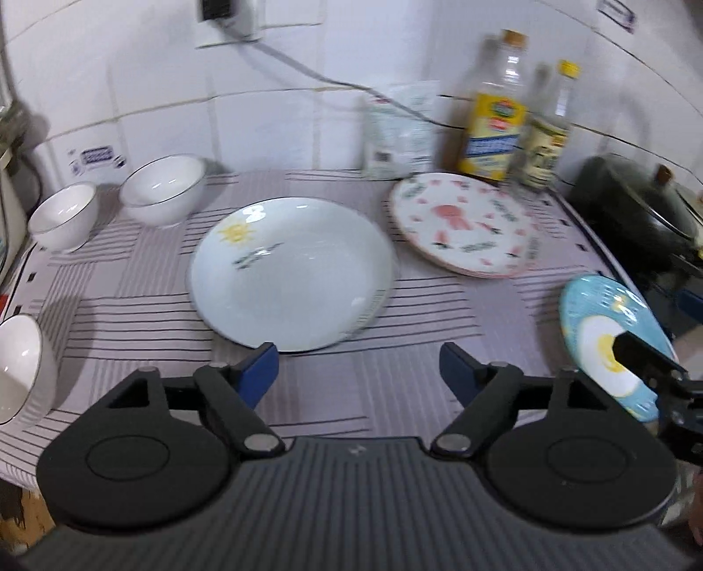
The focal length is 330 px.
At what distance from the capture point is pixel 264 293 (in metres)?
0.305

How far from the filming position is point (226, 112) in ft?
1.285

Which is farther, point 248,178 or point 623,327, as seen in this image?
point 248,178

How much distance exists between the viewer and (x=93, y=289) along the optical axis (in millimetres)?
295

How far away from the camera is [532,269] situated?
37.6 centimetres

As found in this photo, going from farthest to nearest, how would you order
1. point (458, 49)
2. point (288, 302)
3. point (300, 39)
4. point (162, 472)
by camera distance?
1. point (458, 49)
2. point (300, 39)
3. point (288, 302)
4. point (162, 472)

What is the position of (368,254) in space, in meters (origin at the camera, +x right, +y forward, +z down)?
(0.013, 0.328, -0.018)

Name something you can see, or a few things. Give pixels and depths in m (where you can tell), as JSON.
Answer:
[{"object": "sun plate", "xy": [291, 272], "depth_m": 0.322}, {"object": "blue plate", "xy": [607, 341], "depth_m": 0.296}, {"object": "pink plate", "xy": [462, 229], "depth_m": 0.403}, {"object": "white bag", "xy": [397, 131], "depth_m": 0.410}, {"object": "dark pot", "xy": [636, 206]}, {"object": "striped desk", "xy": [131, 307], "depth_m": 0.288}]

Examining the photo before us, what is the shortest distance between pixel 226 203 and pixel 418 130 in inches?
10.92

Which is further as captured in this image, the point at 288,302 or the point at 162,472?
the point at 288,302

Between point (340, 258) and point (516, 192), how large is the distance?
0.352 meters

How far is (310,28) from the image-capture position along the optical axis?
12.94 inches

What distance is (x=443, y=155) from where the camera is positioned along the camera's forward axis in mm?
505

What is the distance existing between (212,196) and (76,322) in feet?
0.818

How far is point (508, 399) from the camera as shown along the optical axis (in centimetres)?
7.7

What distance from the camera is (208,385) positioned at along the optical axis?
8.3cm

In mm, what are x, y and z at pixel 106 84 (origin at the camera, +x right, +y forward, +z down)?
(-346, 301, -262)

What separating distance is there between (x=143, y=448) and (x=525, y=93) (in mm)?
601
